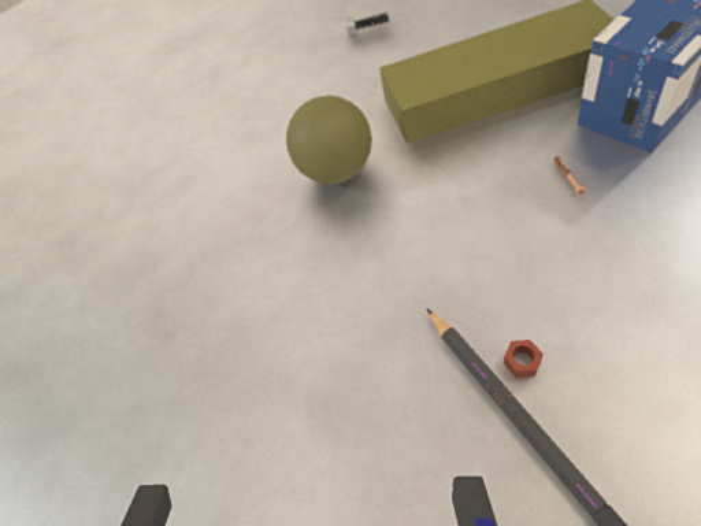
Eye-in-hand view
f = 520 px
Pixel [675, 270] is at a depth of 27.5 cm.
From where the picture was taken, the ball located at [329, 139] is about 31.8 cm away.
From the camera's viewpoint, the closer of the pencil located at [529, 428] and the box located at [644, 73] is the pencil.
Between the nut located at [527, 349] and the bolt located at [570, 176], the nearer to the camera turns out to be the nut.
